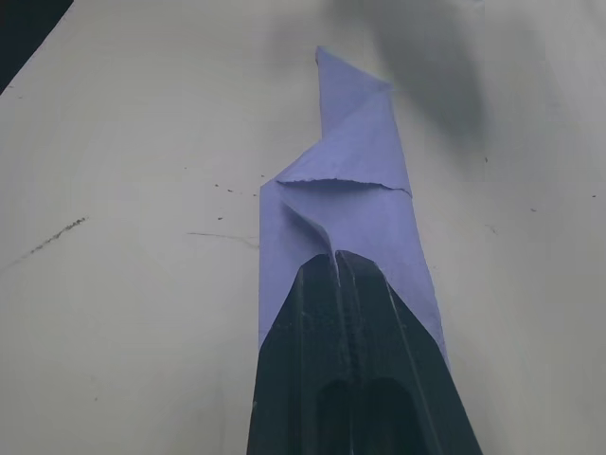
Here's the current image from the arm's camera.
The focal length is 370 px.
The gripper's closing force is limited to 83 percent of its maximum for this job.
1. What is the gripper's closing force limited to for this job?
The closing force is limited to 83 percent of its maximum.
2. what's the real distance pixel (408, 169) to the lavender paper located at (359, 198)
I get 27 millimeters.
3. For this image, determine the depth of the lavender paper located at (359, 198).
About 115 millimeters.
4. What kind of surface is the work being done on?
A scuffed, off-white flat surface
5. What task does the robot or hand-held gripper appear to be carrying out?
It seems to be folding or unfolding a sheet of paper.
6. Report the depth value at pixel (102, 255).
Around 106 millimeters.
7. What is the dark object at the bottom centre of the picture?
It is the gripper, with its dark fingers close together.
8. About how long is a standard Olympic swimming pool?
50 metres
